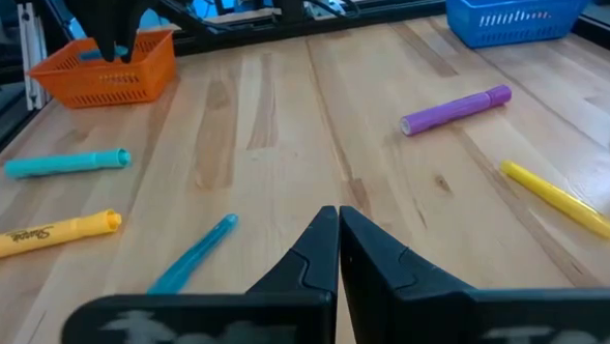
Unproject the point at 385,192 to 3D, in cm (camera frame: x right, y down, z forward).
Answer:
(6.5, 1.6, 27.0)

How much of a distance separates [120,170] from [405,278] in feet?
1.11

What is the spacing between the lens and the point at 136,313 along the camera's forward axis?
35 millimetres

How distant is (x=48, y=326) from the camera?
220 mm

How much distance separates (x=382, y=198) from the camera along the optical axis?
0.27 meters

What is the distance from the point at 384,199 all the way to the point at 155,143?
0.819 feet

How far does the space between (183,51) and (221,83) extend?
0.462 feet

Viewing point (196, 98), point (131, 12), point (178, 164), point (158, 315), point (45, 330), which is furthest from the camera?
point (196, 98)

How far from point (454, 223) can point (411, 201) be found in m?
0.03

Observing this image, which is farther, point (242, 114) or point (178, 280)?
point (242, 114)

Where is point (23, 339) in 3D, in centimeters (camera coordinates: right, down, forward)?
(-17.7, 10.5, 21.5)

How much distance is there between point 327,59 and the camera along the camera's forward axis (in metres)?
0.47

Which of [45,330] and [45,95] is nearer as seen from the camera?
[45,330]

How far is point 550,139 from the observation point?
0.29m

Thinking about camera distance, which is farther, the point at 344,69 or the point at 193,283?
the point at 344,69

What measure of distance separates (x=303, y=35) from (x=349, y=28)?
0.08 m

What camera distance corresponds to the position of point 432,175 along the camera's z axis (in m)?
0.28

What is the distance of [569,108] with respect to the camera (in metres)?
0.32

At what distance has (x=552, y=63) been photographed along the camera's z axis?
0.39 m

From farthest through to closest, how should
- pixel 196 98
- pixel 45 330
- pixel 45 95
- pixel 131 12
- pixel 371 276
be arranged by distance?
pixel 45 95 > pixel 196 98 > pixel 131 12 > pixel 45 330 > pixel 371 276

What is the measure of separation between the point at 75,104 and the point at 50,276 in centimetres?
28.3

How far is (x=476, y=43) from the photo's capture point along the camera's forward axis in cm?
43.2

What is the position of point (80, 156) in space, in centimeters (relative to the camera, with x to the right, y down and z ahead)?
(-22.0, -1.5, 33.1)
